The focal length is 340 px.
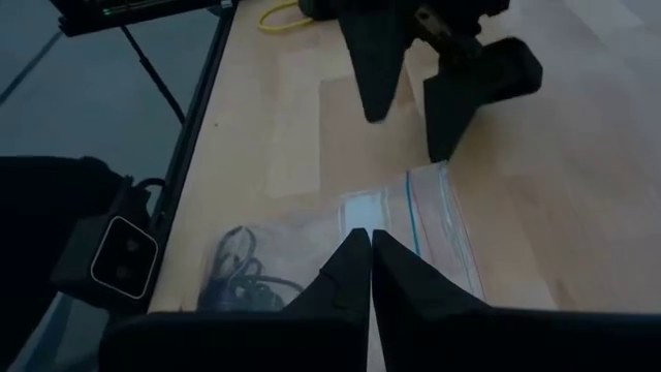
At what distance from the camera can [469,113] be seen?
0.21 metres

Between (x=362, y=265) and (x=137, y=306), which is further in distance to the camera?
(x=137, y=306)

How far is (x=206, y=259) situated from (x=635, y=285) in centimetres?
25.8

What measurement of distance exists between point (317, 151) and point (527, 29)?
0.801 ft

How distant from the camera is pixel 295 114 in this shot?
1.024 ft

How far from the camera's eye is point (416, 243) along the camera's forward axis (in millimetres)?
215

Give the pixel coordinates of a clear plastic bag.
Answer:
[382, 223]

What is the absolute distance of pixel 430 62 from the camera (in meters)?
0.32

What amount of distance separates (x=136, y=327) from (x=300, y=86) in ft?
1.06

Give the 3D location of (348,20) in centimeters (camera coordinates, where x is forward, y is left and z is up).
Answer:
(18.7, -0.9, 9.4)

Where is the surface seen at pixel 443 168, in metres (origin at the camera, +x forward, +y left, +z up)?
(0.246, -0.081, 0.014)

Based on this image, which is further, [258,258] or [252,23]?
[252,23]

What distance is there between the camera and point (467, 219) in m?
0.22

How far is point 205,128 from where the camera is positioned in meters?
0.32

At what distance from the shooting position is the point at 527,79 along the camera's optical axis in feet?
0.72

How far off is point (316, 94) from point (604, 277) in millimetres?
259

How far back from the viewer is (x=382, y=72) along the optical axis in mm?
168

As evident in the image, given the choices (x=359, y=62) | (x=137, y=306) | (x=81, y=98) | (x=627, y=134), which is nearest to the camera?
(x=359, y=62)
